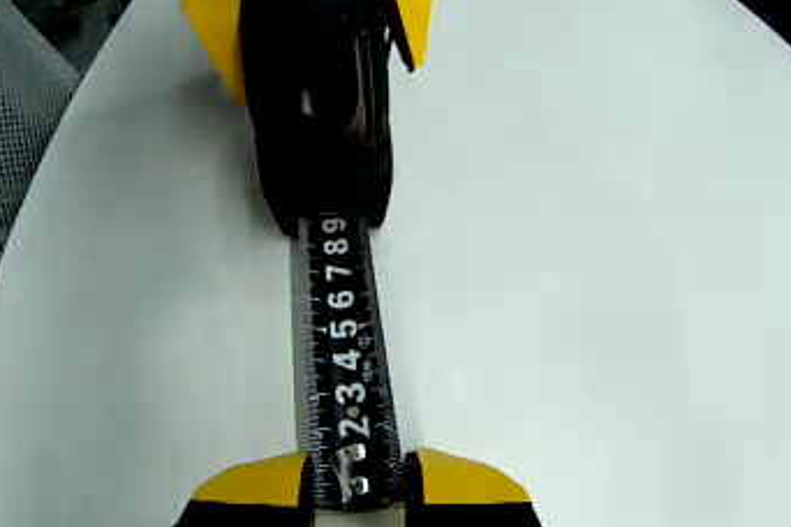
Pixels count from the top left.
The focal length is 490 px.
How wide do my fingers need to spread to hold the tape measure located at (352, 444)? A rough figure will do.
approximately 23 millimetres
